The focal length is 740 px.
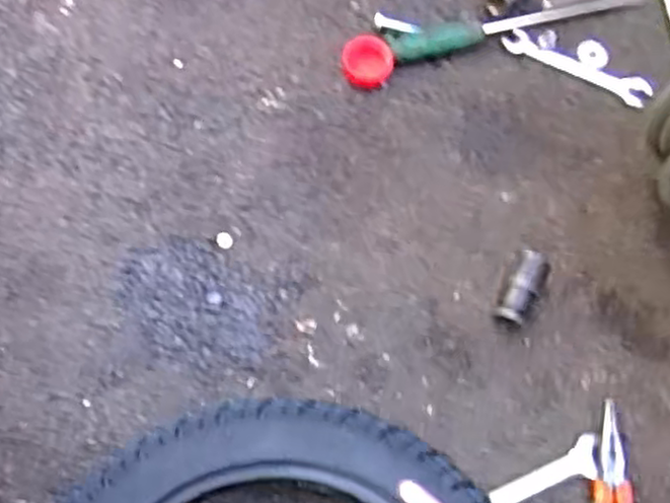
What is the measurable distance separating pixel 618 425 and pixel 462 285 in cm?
16.4

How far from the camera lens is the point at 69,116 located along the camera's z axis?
66.7cm

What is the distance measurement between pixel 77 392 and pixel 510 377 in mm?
352

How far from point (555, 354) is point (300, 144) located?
0.936 ft

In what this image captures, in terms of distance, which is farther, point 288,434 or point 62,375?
point 62,375

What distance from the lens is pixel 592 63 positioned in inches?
28.59

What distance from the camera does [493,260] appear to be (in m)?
0.657

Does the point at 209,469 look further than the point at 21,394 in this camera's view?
No

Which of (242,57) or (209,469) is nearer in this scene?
(209,469)

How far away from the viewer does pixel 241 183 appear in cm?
66.0

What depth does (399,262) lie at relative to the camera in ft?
2.118

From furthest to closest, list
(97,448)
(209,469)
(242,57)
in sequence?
(242,57), (97,448), (209,469)

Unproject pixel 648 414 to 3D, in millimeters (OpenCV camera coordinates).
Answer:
(253, 132, 615)

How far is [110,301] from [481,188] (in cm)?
34.0

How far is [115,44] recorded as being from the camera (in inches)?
27.38

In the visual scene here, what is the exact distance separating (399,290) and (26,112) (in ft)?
1.217

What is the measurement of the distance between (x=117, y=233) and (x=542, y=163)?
0.385 metres

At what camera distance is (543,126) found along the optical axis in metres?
0.701

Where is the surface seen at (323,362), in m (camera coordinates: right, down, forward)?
(-0.009, 0.092, 0.610)

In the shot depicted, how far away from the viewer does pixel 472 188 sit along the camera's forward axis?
2.216 feet

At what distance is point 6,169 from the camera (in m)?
0.644

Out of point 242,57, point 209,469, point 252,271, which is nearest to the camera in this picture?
point 209,469

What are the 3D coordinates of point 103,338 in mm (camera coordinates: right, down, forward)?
(-191, 71, 601)
